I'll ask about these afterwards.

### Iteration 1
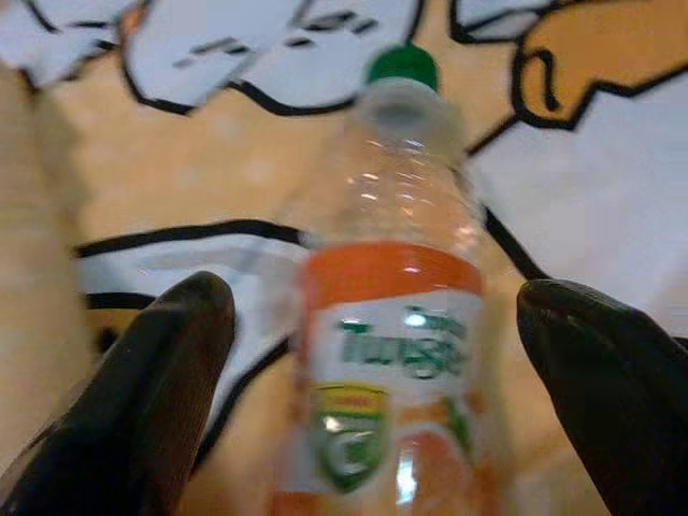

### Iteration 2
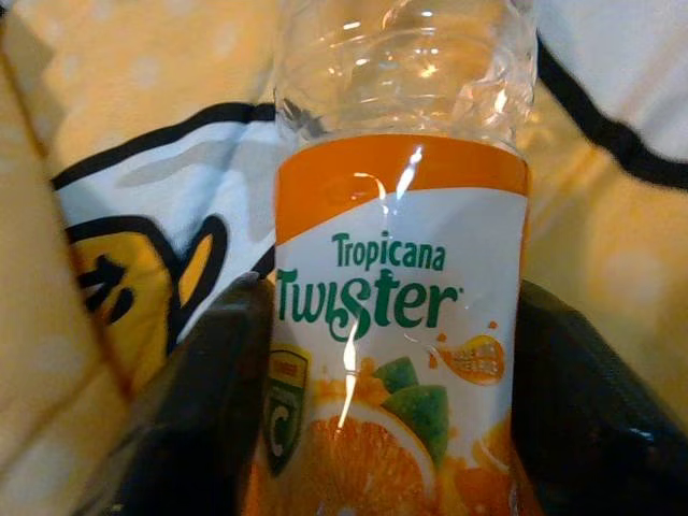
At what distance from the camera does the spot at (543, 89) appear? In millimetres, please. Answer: Maybe 113 mm.
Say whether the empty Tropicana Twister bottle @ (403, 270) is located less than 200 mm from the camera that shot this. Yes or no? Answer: yes
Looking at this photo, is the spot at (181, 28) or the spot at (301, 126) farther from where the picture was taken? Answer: The spot at (181, 28), I'd say.
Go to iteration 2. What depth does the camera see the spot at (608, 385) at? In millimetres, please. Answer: Depth: 62 mm.
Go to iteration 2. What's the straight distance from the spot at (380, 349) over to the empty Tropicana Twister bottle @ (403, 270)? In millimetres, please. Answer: It's about 14 mm.
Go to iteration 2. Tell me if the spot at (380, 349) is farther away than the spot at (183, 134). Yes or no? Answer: no
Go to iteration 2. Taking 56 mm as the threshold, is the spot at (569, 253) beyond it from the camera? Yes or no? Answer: yes
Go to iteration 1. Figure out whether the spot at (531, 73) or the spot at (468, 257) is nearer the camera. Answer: It's the spot at (468, 257).
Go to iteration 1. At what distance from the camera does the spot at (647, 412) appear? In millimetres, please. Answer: I'd say 63 mm.
